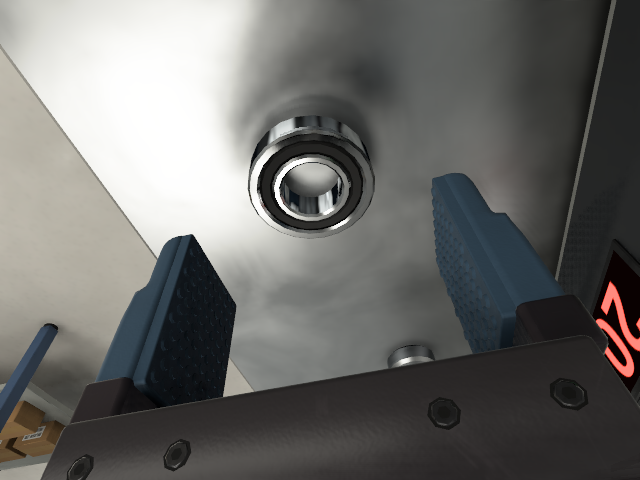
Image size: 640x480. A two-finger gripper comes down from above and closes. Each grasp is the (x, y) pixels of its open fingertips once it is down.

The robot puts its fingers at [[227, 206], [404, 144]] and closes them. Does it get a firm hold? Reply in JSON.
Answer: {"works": true}

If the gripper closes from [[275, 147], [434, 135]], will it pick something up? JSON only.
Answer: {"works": false, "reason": "finger_hits_object"}

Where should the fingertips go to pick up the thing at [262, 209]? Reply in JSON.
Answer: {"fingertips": [[224, 179], [396, 170]]}

